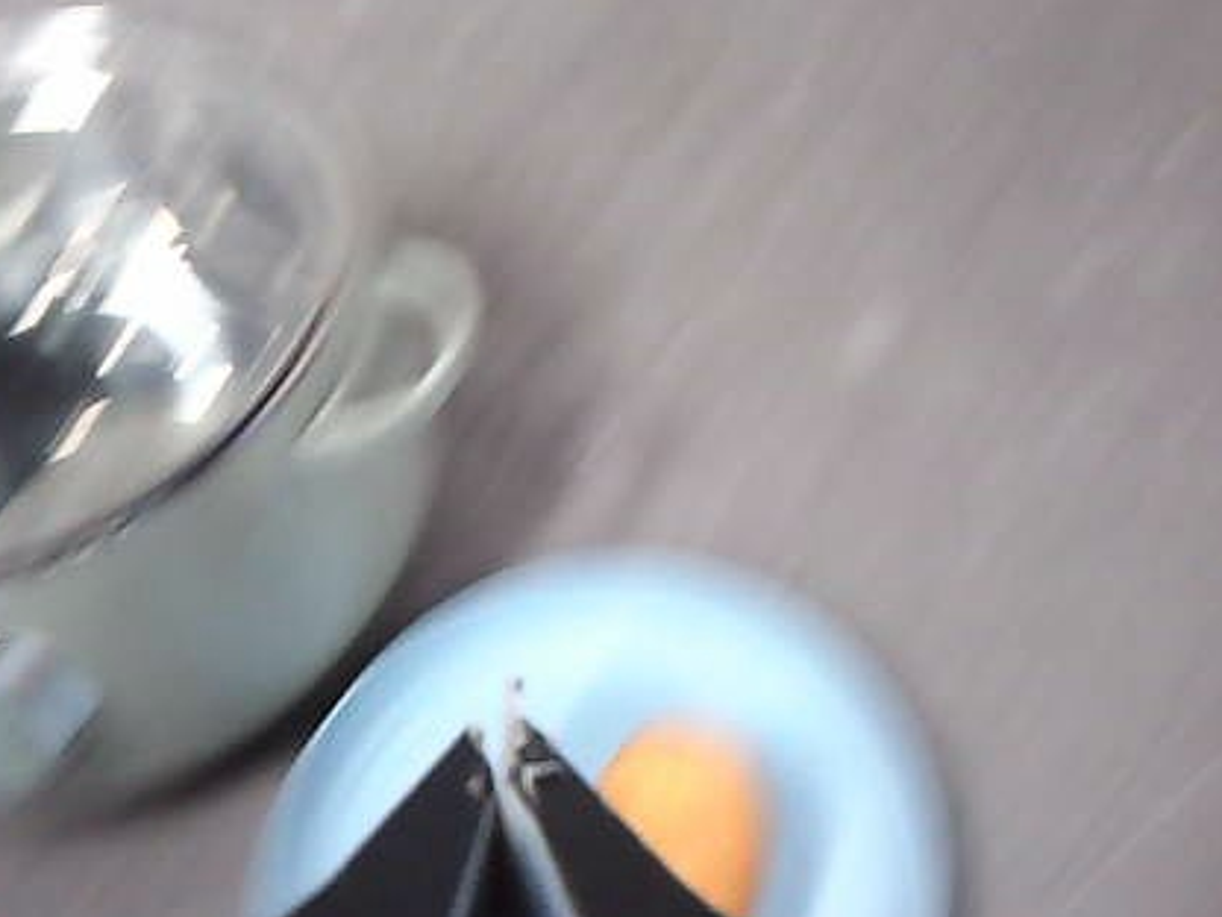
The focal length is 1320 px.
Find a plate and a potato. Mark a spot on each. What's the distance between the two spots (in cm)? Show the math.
Plate: pixel (835, 745), depth ≈ 41.3 cm
Potato: pixel (691, 812), depth ≈ 36.0 cm
Difference across the image ≈ 5.3 cm
Depth difference = 41.3 - 36.0 = 5.3 cm
Total distance = √(difference across the image² + depth difference²) = √(5.3² + 5.3²) = 7.5 cm
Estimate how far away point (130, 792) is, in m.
0.456
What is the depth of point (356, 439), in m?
0.381
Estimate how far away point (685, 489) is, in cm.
49.6
